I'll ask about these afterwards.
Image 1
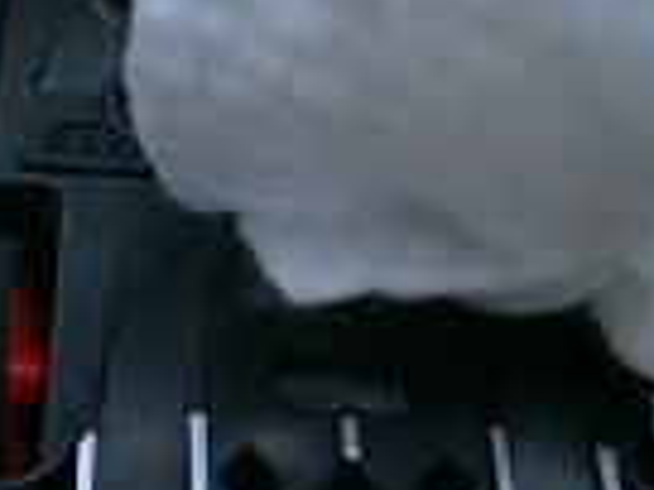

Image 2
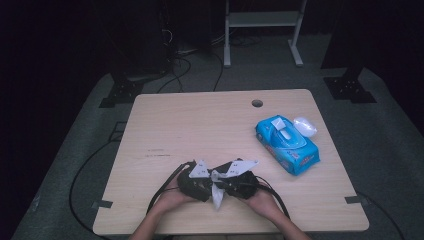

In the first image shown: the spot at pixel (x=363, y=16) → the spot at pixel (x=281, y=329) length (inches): 1.0
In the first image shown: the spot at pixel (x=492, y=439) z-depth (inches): 2.8
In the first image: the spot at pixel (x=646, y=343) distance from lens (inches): 2.9
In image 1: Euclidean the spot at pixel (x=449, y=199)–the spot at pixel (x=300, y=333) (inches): 0.6
